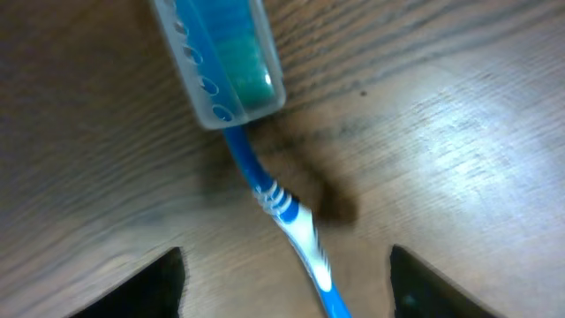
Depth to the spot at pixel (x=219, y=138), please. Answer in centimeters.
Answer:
9 centimeters
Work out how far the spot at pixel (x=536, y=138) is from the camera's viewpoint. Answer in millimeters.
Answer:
91 millimeters
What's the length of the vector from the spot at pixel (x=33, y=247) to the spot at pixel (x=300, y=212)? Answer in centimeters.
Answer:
11 centimeters
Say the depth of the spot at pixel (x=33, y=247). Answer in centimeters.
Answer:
11 centimeters
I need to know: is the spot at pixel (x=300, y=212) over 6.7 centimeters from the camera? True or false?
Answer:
True
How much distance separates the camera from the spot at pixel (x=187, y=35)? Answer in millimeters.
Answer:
63 millimeters
